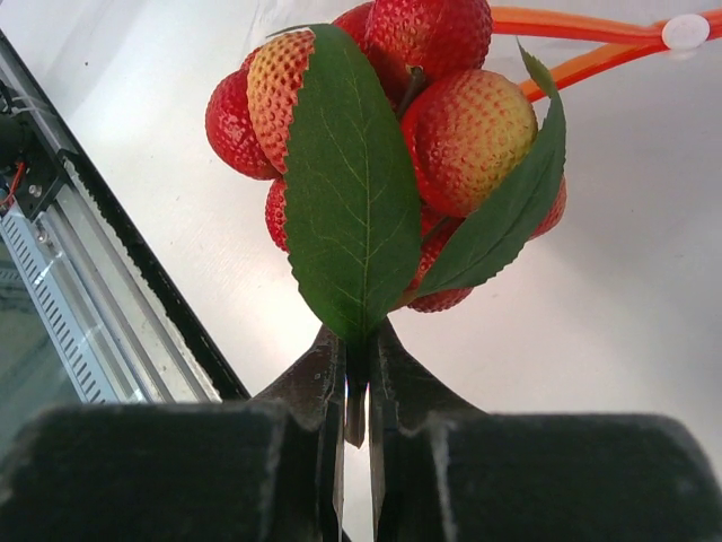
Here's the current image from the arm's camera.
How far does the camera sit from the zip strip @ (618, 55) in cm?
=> 26.6
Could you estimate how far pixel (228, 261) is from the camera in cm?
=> 36.8
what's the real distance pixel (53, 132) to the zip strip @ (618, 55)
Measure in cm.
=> 56.1
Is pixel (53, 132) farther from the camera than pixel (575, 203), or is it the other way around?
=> pixel (53, 132)
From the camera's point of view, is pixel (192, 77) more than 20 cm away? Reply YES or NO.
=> YES
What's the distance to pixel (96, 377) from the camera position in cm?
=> 40.8
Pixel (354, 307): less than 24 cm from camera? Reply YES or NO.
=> YES
